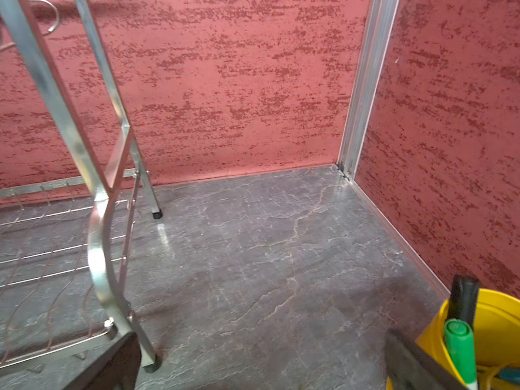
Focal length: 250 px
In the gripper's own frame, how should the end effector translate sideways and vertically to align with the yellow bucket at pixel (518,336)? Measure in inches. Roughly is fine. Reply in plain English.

In the gripper's own frame, pointing the fingers straight at the yellow bucket at pixel (518,336) calls for a shift of 8 inches right and 3 inches down.

